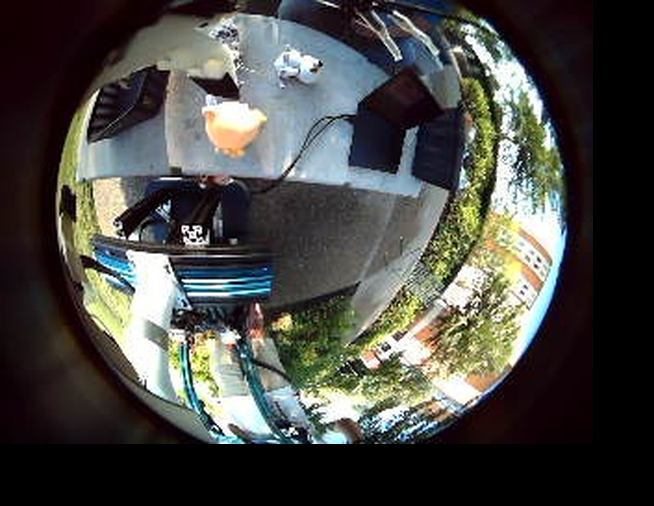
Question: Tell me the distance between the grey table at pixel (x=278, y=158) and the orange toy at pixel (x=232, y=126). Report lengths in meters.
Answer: 0.18 meters

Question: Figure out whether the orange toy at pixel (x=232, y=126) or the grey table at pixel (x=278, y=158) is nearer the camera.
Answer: the orange toy

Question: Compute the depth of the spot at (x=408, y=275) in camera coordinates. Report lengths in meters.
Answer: 3.22 meters

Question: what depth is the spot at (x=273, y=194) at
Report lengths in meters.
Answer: 0.98 meters

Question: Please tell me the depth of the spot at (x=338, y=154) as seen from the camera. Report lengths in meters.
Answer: 0.49 meters

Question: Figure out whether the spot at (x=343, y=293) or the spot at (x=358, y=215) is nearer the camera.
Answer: the spot at (x=358, y=215)

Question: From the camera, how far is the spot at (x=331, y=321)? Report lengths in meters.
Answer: 1.54 meters

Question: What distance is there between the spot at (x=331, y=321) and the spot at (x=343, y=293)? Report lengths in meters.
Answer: 0.49 meters

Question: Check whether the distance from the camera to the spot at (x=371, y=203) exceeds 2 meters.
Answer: no

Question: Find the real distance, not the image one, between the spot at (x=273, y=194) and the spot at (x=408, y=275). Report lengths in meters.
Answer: 4.40 meters

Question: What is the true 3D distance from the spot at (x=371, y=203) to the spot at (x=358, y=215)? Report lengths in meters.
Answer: 0.20 meters

